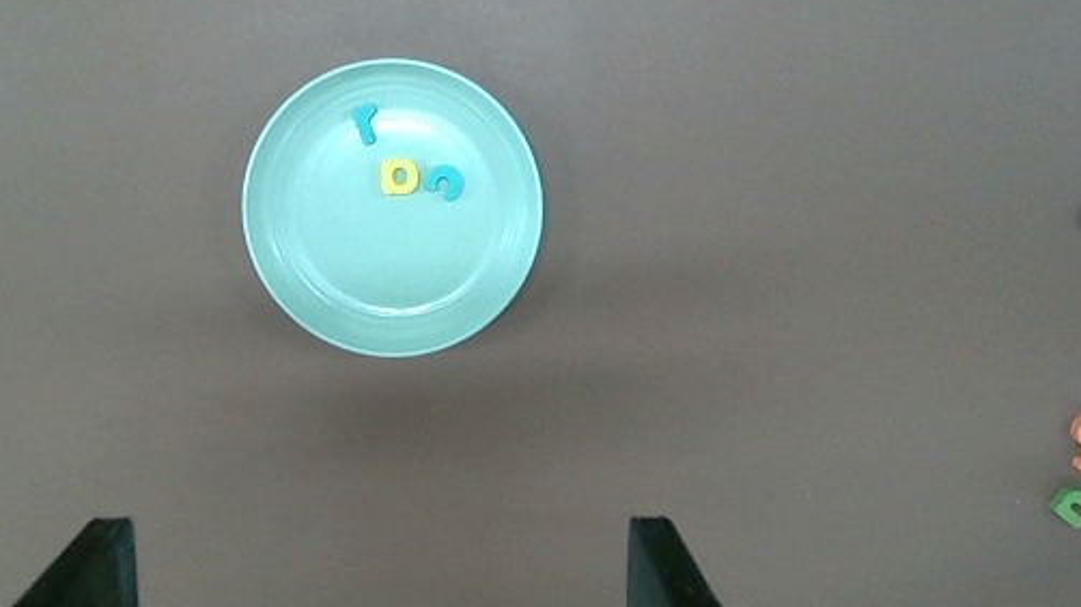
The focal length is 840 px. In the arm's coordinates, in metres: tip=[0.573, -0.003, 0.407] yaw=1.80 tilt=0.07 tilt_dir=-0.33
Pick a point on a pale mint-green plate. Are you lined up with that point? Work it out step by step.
Pale mint-green plate: at (395, 276)
Going straight down, the gripper lands at: (445, 222)
Gap right in the image ≈ -0.035 m
Gap up in the image ≈ -0.037 m
Image right, in the arm's axes = (cos(yaw), sin(yaw)) = (cos(1.80), sin(1.80)) = (-0.227, 0.974)
Image up, in the arm's axes = (-sin(yaw), cos(yaw)) = (-0.974, -0.227)
Move = gap right * image right + gap up * image up = -0.035 * (-0.227, 0.974) + (-0.037) * (-0.974, -0.227) = (0.044, -0.026) m
Target = tip + move = (0.573, -0.003) + (0.044, -0.026) = (0.617, -0.029) m
Distance to move = sqrt(0.044^2 + (-0.026)^2) = 0.051 m
Lined up (within 0.02 m)? 0.051 >= 0.02, so no
